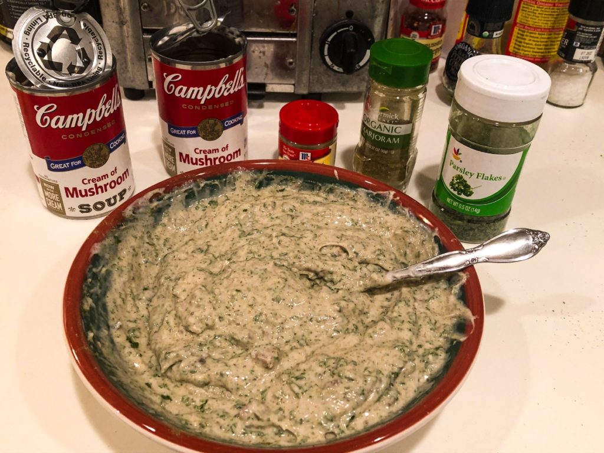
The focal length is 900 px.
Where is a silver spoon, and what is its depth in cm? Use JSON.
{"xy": [476, 255], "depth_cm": 55.0}
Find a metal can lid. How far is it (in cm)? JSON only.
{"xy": [61, 48], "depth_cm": 57.0}
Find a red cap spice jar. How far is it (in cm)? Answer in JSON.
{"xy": [308, 131], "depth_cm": 63.4}
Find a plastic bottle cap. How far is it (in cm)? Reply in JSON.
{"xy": [502, 87], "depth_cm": 56.2}
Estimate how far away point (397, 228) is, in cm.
59.3
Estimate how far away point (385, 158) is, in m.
0.654
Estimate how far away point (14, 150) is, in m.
0.708
